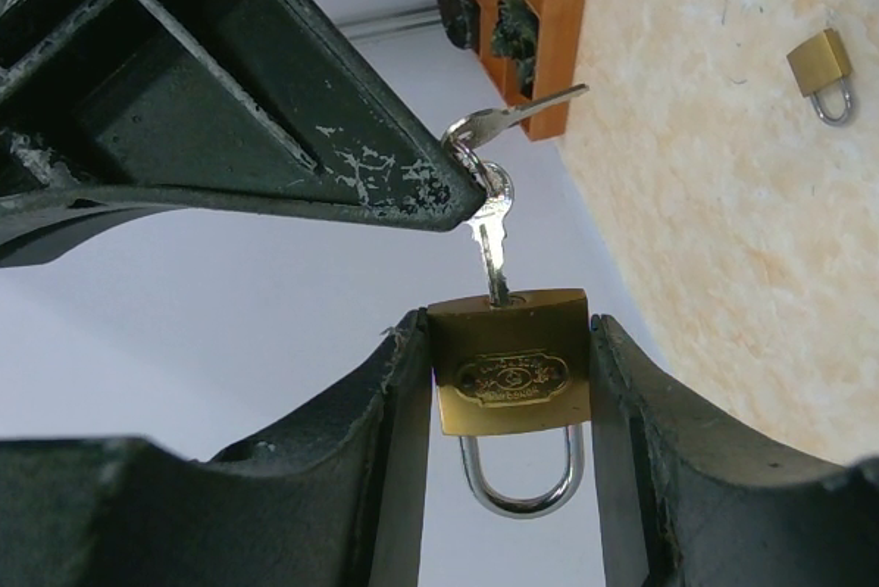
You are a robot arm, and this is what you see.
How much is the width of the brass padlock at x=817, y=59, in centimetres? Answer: 3.3cm.
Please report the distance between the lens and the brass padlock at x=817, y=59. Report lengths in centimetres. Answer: 39.9cm.
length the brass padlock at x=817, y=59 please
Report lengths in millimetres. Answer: 58mm.
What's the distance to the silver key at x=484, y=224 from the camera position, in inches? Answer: 5.5in.
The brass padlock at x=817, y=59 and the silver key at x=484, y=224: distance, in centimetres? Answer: 34.7cm.
